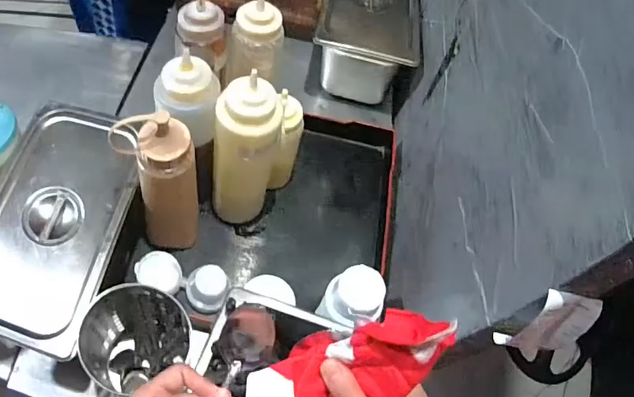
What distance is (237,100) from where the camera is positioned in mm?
510

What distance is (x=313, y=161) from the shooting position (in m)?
0.802

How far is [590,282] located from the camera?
0.980 ft

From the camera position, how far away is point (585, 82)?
1.047 feet

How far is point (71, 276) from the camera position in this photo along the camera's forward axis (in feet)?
1.608

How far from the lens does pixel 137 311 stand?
20.60 inches

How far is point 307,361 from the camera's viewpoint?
0.336 meters

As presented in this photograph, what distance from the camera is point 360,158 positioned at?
2.675 ft

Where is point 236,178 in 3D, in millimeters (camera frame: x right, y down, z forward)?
(-102, -25, 607)

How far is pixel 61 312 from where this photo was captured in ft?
1.526

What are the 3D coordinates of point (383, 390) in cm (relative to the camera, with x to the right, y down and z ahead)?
(5.2, 13.3, 32.3)

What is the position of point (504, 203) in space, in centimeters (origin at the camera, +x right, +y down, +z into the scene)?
(17.3, 0.4, 41.9)
